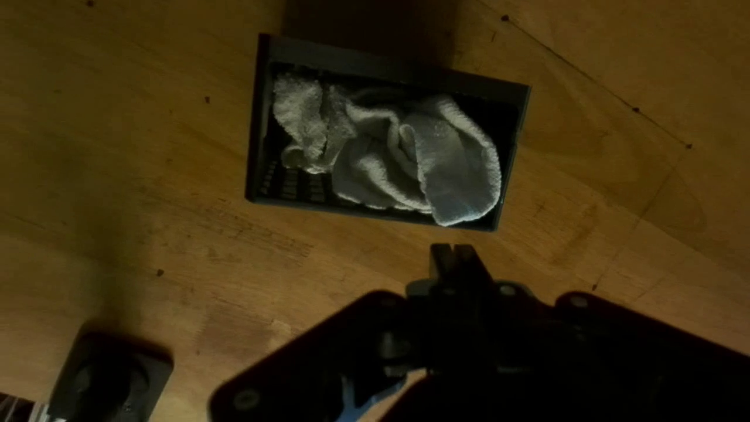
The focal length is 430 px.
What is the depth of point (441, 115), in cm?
22.3
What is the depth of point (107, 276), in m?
0.341
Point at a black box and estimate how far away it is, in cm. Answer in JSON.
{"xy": [490, 98], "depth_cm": 21.5}
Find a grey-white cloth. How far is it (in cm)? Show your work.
Pixel: (405, 153)
Edge pixels: (292, 139), (499, 167)
Apparent size = √((499 − 292)² + (167 − 139)²) = 209 px
True size ≈ 11.8 cm
Depth = focal length × true size ÷ apparent size = 430 × 11.8 ÷ 209 = 24.3 cm
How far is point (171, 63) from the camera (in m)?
0.307
